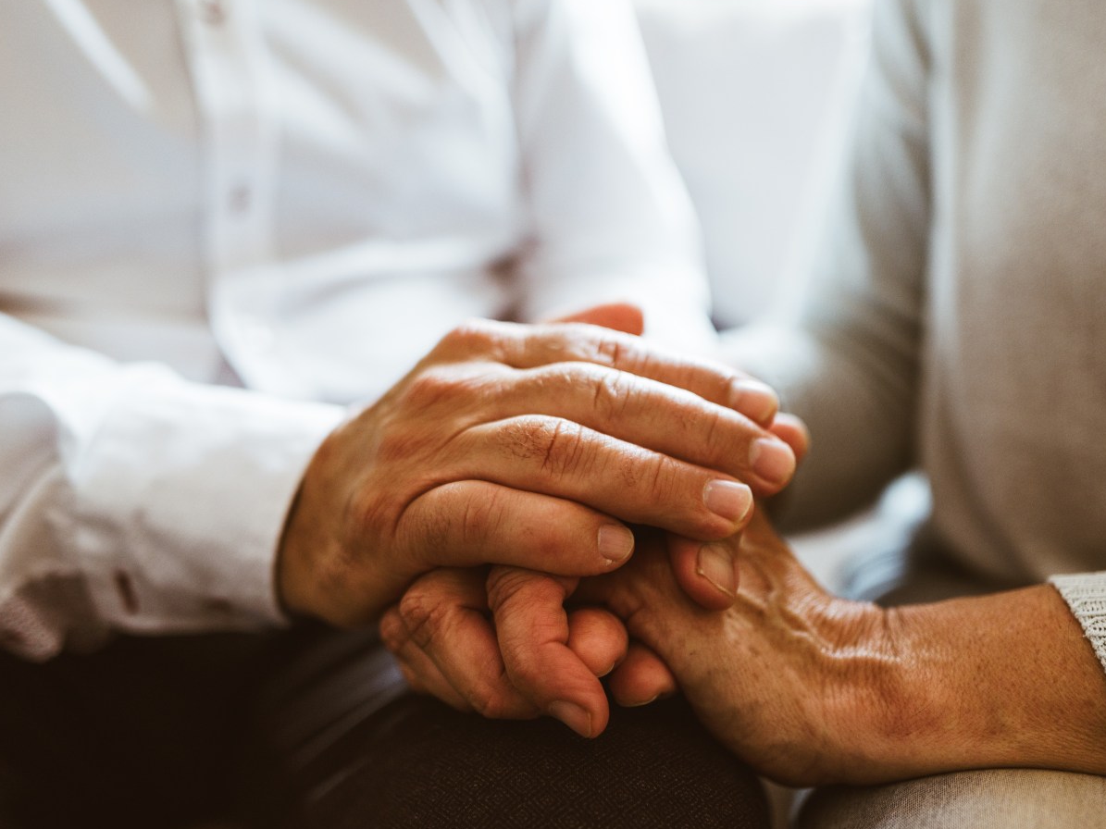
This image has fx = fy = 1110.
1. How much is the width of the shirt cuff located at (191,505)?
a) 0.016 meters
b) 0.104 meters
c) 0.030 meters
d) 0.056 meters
b
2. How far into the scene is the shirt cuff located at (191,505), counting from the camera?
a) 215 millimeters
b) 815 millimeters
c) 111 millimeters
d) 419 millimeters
d
